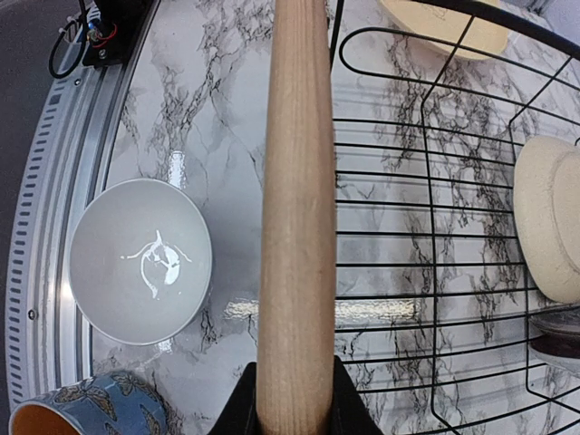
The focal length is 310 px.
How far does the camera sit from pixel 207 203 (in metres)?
0.276

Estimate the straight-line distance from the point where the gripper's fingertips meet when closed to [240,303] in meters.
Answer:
0.167

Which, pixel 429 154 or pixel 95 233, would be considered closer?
pixel 95 233

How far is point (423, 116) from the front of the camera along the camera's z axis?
12.00 inches

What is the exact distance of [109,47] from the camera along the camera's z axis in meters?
0.305

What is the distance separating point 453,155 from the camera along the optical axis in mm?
294

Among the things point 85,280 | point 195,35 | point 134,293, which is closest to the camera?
point 85,280

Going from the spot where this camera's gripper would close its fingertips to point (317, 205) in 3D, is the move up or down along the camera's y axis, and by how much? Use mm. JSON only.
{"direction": "up", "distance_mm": 53}

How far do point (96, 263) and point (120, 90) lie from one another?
207 millimetres

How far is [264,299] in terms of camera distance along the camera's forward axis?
6.7 cm

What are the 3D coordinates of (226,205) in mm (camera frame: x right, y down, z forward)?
(-51, -9, 275)

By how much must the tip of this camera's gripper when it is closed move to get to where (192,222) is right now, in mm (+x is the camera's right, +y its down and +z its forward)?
(-68, -46, 128)

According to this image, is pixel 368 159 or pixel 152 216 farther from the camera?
pixel 368 159

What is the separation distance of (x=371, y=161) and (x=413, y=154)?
0.159 feet

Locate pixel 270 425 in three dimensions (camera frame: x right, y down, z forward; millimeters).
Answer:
(-3, 47, 59)

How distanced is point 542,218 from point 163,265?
35.7 cm

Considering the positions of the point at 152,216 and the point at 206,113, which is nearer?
the point at 152,216

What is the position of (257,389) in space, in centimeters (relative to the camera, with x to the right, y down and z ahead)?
(-0.6, 4.0, 6.5)

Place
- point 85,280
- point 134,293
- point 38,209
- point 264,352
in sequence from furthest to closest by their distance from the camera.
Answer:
1. point 38,209
2. point 134,293
3. point 85,280
4. point 264,352

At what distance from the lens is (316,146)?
0.071 m

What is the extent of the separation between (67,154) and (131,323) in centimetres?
21.1

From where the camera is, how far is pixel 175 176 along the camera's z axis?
11.07 inches

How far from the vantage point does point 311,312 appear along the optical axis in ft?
0.207

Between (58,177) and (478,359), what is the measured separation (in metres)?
0.476

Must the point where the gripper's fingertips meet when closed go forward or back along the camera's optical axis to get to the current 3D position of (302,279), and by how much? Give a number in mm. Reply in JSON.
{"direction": "back", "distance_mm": 30}

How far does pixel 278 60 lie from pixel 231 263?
20.7 centimetres

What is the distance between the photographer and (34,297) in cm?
24.7
